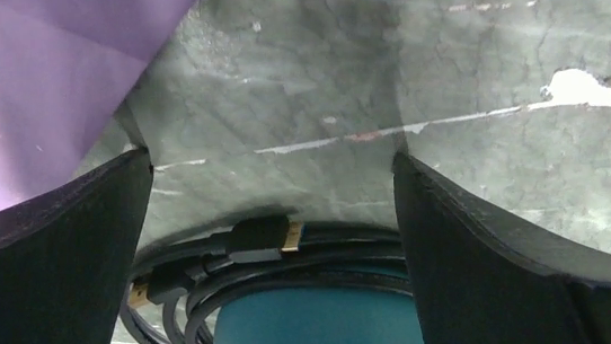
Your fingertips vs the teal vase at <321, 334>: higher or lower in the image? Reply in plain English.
In the image, the fingertips appear higher than the teal vase at <321, 334>.

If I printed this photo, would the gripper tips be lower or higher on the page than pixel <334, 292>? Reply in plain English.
The gripper tips are higher in the photo.

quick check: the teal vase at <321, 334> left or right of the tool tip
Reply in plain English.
Horizontally, the teal vase at <321, 334> is offset from the gripper to the right.

